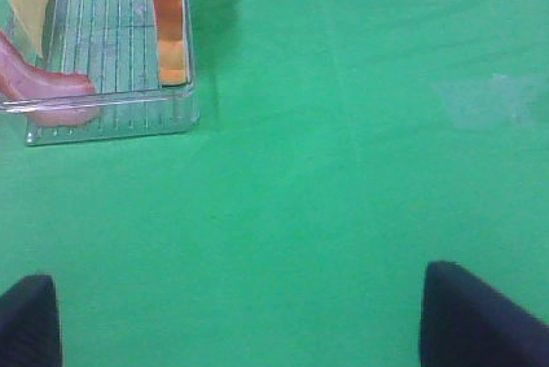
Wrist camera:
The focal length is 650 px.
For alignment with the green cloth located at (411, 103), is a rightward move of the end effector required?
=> yes
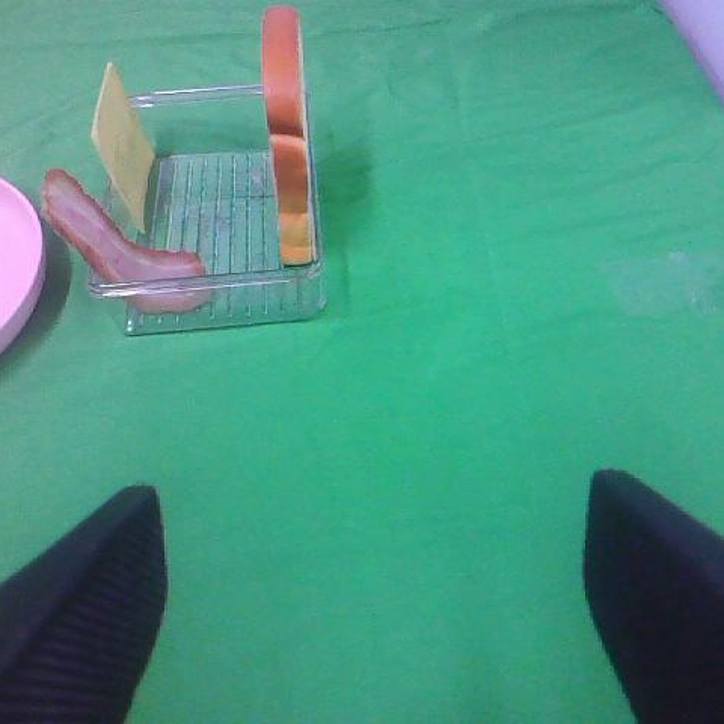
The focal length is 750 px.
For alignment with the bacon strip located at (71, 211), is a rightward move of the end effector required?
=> no
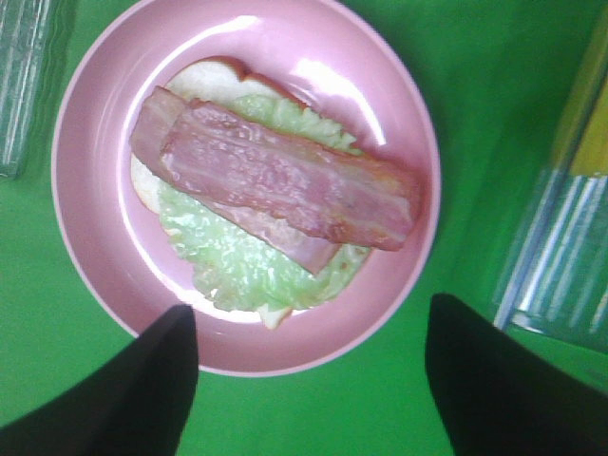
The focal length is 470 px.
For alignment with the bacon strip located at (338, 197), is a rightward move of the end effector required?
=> yes
